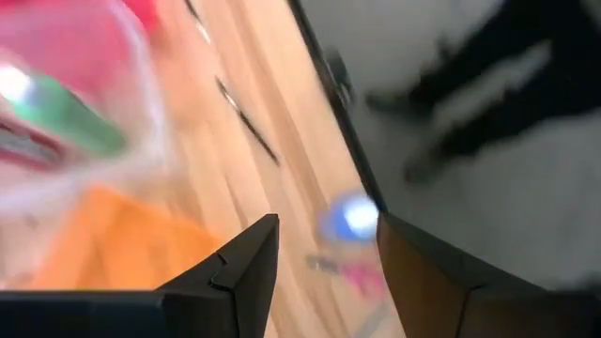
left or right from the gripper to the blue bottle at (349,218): Right
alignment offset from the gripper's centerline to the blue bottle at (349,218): 54 mm to the right and 150 mm down
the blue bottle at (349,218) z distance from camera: 425 mm
